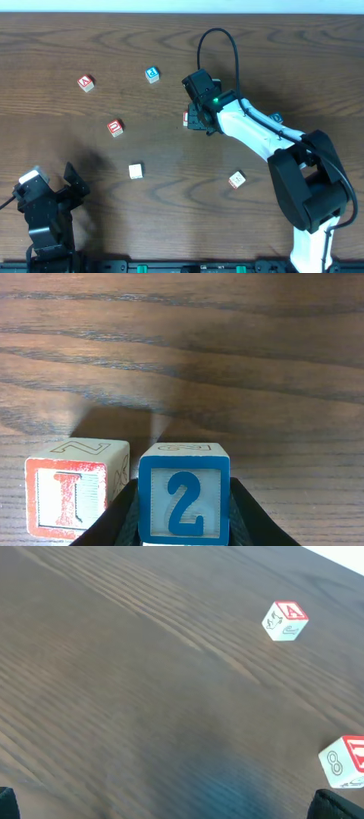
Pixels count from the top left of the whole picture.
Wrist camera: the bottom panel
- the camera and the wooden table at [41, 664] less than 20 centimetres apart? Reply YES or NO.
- NO.
